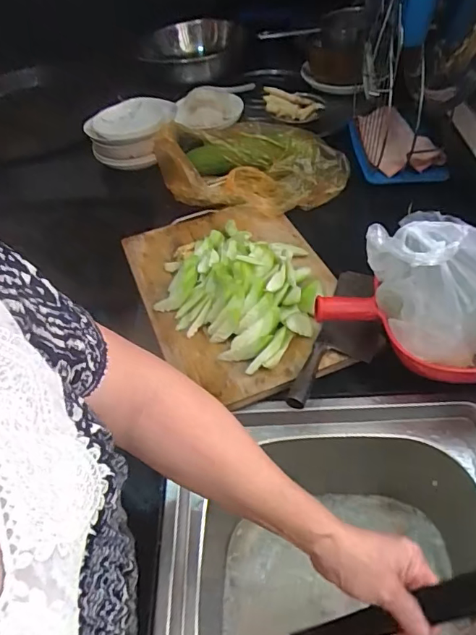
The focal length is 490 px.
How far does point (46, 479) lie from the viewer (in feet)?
0.848

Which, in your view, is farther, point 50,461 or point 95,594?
point 95,594

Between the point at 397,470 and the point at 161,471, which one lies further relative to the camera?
the point at 397,470

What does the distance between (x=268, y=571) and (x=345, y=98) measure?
998mm

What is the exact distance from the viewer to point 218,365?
65.9 centimetres

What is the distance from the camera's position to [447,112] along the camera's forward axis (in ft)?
2.820

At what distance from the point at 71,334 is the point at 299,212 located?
63.3 centimetres

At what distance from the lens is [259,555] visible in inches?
27.23

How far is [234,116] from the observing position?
1.062 metres

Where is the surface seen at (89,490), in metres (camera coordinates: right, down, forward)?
(-0.089, 0.103, 0.292)

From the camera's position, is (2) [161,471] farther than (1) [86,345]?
Yes

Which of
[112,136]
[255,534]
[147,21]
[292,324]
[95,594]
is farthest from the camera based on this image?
[147,21]

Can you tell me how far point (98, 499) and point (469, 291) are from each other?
436mm

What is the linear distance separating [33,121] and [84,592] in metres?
1.366

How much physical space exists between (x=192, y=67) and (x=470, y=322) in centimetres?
95.0

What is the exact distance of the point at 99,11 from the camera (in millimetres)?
1250

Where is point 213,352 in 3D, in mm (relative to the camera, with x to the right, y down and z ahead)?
(-33, 48, 671)

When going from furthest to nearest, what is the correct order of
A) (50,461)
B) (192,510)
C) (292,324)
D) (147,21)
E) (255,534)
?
(147,21) > (255,534) > (292,324) > (192,510) > (50,461)

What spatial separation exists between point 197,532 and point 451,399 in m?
0.353

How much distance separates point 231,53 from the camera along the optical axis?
127.5 centimetres

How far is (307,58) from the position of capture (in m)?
1.148

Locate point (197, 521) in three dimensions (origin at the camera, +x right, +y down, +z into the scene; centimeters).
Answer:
(-4.7, 23.6, 56.5)

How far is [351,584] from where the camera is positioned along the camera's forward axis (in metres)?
0.420
